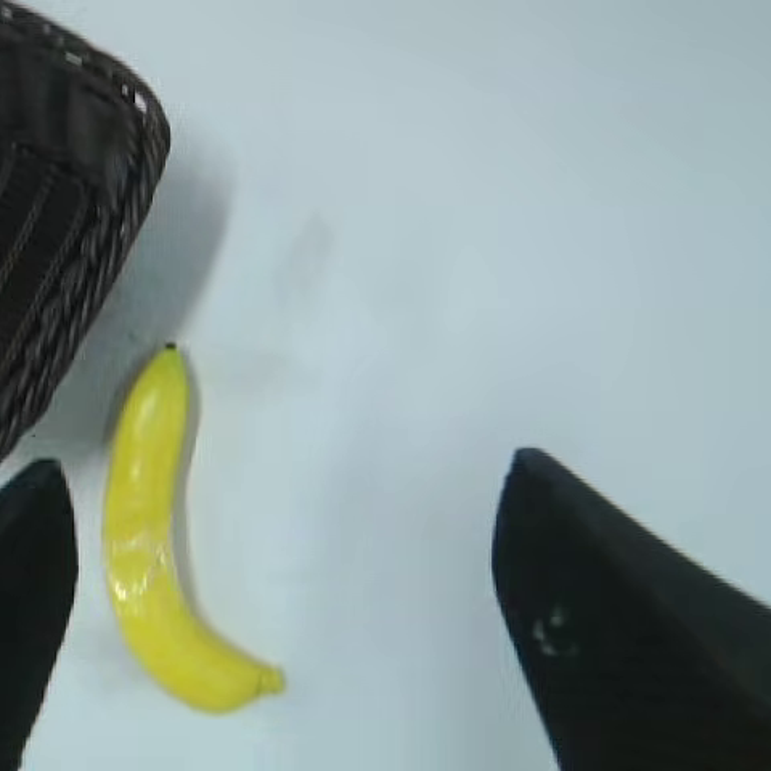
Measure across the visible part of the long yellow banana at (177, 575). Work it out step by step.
True size ≈ 15.6 cm
Endpoints: (124, 404), (220, 712)
Apparent size = √((220 - 124)² + (712 - 404)²) = 323 px
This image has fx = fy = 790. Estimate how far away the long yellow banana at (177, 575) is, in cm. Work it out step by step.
Depth = focal length × true size / apparent size = 790 × 15.6 / 323 = 38.2 cm
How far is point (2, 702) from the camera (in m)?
0.093
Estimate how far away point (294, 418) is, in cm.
40.6
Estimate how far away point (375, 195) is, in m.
0.415
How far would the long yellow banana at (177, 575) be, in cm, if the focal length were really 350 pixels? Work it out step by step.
Depth = focal length × true size / apparent size = 350 × 15.6 / 323 = 16.9 cm
